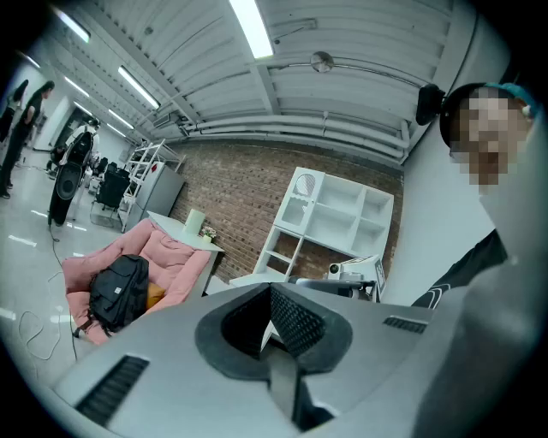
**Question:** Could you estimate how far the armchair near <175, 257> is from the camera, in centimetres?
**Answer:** That's 73 centimetres.

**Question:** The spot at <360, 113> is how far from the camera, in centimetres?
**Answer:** Approximately 114 centimetres.

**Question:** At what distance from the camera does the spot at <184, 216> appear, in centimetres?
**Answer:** 199 centimetres from the camera.

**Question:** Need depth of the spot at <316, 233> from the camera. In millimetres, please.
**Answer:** The spot at <316, 233> sits about 1227 millimetres away.

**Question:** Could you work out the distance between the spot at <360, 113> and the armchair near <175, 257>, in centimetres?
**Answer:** Roughly 238 centimetres.

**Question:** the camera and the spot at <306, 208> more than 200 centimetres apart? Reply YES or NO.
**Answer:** NO.

